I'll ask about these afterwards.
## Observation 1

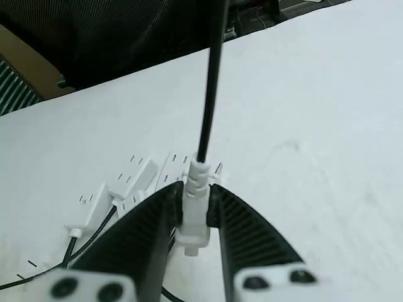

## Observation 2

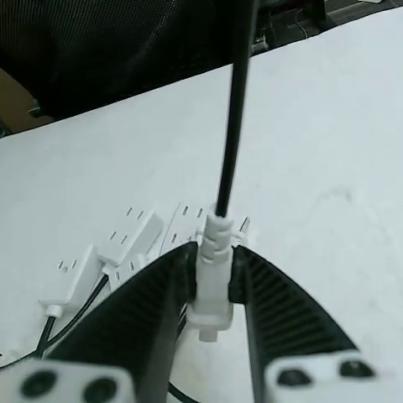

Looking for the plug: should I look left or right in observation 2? left
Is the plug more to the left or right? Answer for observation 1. left
